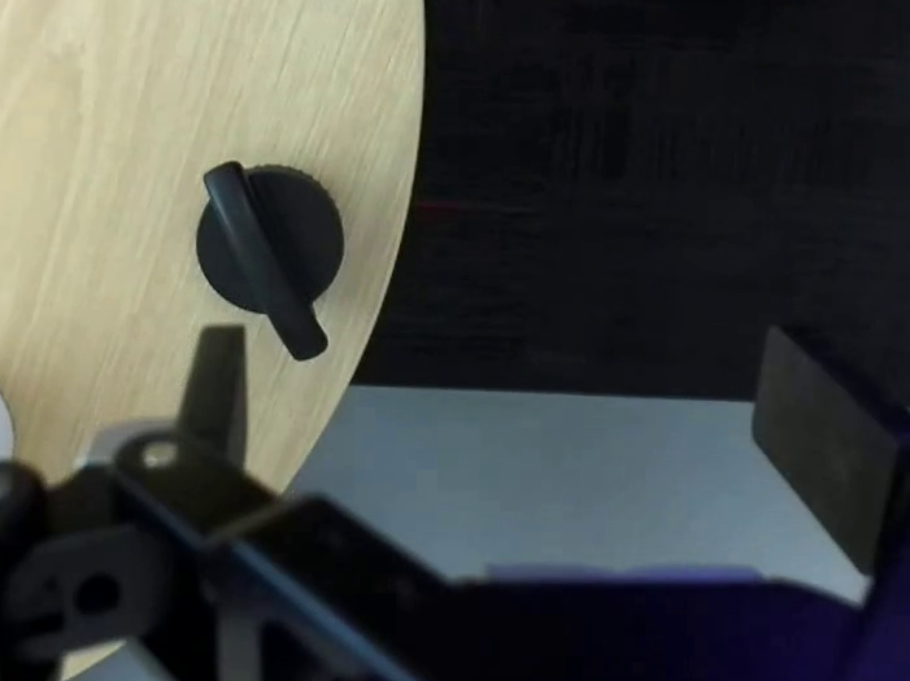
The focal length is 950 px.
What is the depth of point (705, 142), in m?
1.221
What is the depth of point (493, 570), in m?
0.811
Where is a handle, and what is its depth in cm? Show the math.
Position in the image: (252, 230)
Edge pixels: (219, 165), (312, 356)
Apparent span = sqrt((312 - 219)**2 + (356 - 165)**2) = 212 px
Real span ~ 9.1 cm
Depth = focal length * real span / apparent span = 950 * 9.1 / 212 = 40.8 cm
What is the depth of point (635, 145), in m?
1.220
